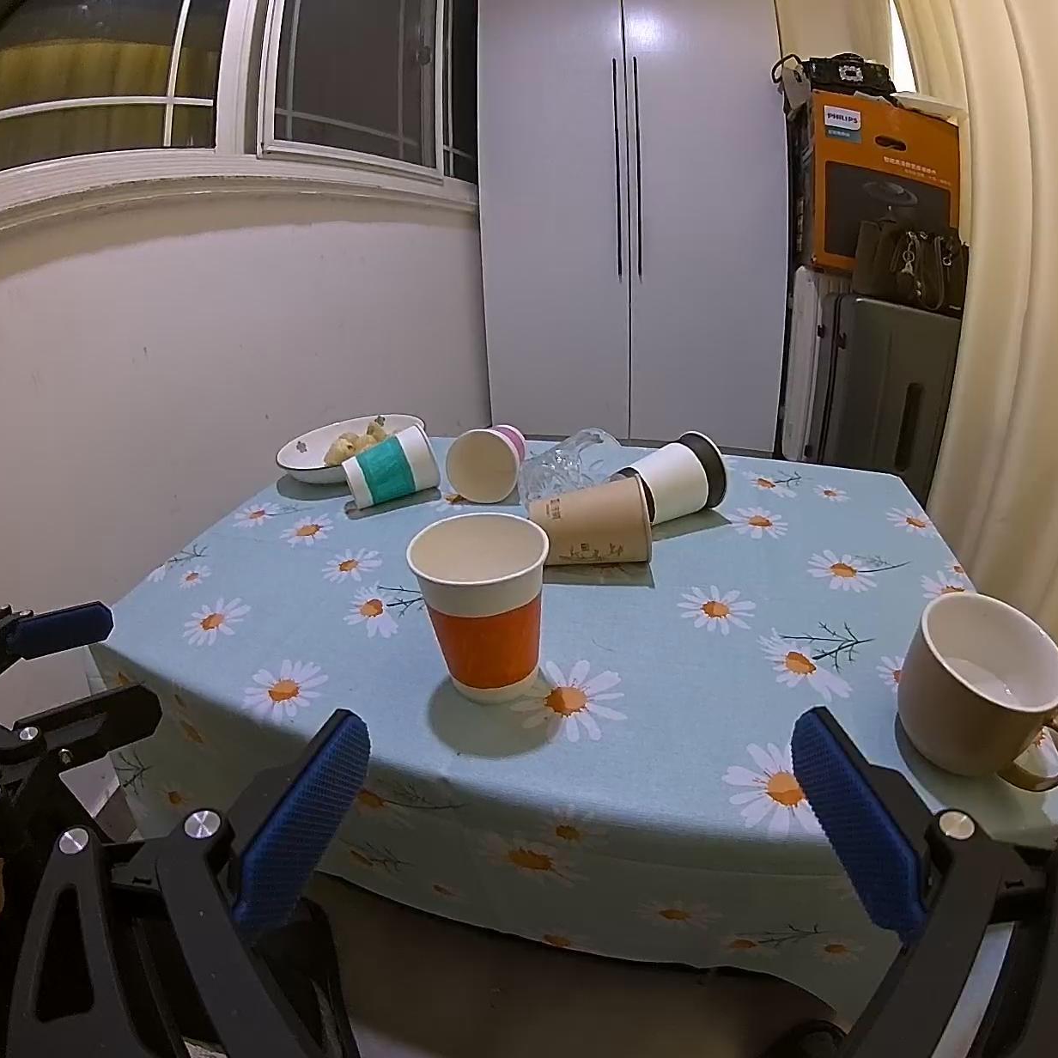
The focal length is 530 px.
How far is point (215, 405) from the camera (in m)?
0.732
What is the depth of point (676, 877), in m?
0.246
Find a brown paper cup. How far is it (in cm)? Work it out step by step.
Location: (594, 525)
Edge pixels: (582, 490), (601, 562)
Apparent size = sqrt((601 - 582)**2 + (562 - 490)**2) = 74 px
Actual size ~ 5.6 cm
Distance = focal length * actual size / apparent size = 530 * 5.6 / 74 = 40.1 cm
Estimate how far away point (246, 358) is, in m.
0.779
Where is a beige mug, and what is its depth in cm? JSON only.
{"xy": [967, 722], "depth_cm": 19.7}
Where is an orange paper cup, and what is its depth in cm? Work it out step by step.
Location: (461, 563)
Edge pixels: (464, 695), (480, 513)
Apparent size = sqrt((480 - 464)**2 + (695 - 513)**2) = 183 px
Actual size ~ 10.5 cm
Distance = focal length * actual size / apparent size = 530 * 10.5 / 183 = 30.4 cm
